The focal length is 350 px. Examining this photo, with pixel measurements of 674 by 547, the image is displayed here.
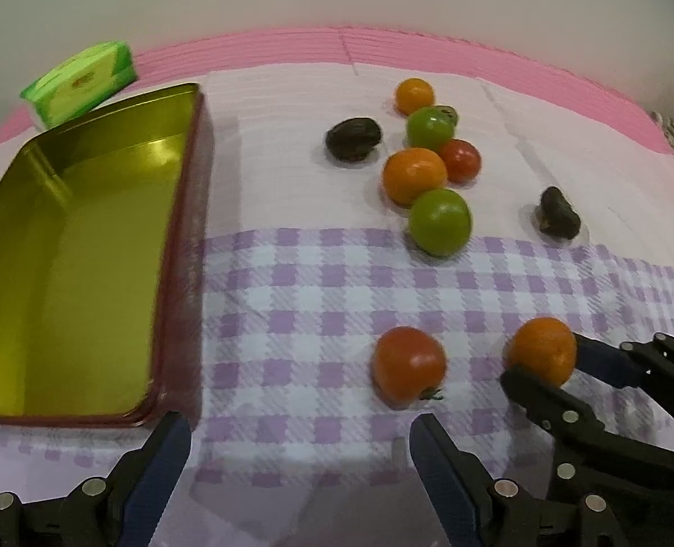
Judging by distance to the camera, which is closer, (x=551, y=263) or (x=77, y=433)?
(x=77, y=433)

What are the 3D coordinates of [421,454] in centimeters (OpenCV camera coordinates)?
(2.8, 5.6, 9.7)

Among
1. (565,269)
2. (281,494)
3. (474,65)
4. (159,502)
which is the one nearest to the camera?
(159,502)

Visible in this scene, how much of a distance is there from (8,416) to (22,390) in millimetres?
71

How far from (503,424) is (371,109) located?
256mm

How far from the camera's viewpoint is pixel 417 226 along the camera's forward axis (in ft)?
0.587

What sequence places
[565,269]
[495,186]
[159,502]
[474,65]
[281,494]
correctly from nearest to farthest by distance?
[159,502], [281,494], [565,269], [495,186], [474,65]

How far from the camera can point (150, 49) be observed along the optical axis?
0.386 metres

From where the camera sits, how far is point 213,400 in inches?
5.66

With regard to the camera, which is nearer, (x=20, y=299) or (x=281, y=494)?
(x=281, y=494)

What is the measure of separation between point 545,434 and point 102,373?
23.6 cm

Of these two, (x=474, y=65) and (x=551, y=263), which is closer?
(x=551, y=263)

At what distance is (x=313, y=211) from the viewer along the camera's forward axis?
0.676 feet

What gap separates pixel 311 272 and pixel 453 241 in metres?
0.078

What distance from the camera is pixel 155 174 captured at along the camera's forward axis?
22.3 centimetres

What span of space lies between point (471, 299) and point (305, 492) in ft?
0.422

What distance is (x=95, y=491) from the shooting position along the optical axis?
5.5cm

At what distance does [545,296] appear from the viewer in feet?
0.604

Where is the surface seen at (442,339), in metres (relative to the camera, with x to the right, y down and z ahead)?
(0.053, 0.032, 0.166)

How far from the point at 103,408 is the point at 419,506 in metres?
0.162

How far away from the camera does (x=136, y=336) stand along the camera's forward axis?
158 mm

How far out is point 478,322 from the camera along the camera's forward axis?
17.2 cm

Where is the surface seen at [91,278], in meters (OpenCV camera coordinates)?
(-0.151, -0.002, 0.176)
